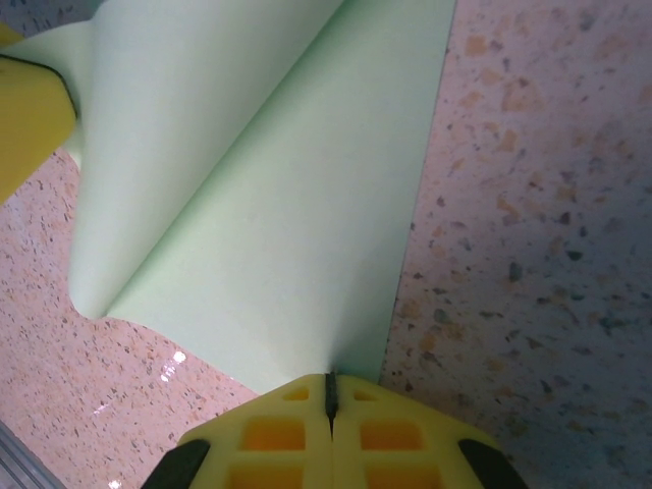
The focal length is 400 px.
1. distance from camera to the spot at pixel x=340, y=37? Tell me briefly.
The spot at pixel x=340, y=37 is at a depth of 2.7 in.
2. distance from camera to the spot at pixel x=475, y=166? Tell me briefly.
The spot at pixel x=475, y=166 is at a depth of 2.5 in.
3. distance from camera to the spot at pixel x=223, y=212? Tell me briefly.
The spot at pixel x=223, y=212 is at a depth of 3.7 in.
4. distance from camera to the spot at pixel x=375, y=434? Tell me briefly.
The spot at pixel x=375, y=434 is at a depth of 2.8 in.
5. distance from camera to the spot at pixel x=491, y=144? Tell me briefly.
The spot at pixel x=491, y=144 is at a depth of 2.4 in.
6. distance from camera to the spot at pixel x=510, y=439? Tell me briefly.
The spot at pixel x=510, y=439 is at a depth of 2.9 in.
